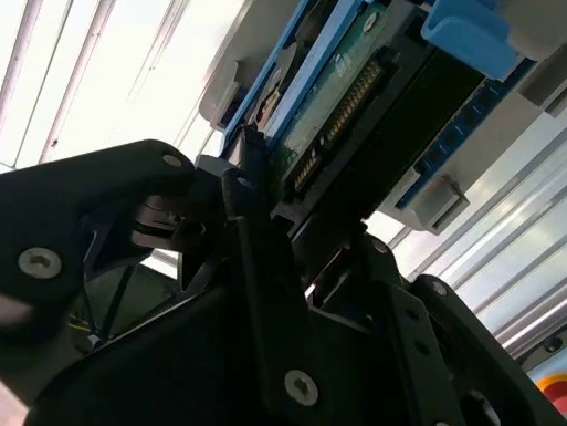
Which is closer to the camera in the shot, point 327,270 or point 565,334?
point 327,270

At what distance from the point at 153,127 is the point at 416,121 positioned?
0.808ft

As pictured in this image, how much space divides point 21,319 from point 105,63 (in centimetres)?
27.1

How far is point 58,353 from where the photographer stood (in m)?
0.06

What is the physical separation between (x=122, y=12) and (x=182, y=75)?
0.05m

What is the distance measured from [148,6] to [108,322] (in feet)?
3.73

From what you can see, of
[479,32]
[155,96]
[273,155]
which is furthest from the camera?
[155,96]

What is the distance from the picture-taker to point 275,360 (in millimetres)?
68

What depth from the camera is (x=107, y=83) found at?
0.973 feet

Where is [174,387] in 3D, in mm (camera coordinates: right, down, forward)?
(-16, 25, 63)

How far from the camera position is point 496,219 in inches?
14.59

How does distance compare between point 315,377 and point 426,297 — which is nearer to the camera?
point 315,377

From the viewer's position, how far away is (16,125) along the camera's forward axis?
312 millimetres

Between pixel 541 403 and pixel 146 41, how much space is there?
0.922ft

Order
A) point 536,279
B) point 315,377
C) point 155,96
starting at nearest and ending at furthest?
point 315,377, point 155,96, point 536,279

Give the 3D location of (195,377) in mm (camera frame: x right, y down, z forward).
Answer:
(-13, 25, 66)

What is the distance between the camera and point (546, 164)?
0.34m

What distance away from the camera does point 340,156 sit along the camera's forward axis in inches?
4.55

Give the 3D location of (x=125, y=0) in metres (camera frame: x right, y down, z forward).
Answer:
(-0.100, -0.135, 0.267)

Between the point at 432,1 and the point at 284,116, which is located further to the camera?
the point at 284,116

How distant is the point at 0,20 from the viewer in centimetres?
27.0

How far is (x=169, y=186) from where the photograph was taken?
0.10m

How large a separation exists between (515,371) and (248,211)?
71 millimetres
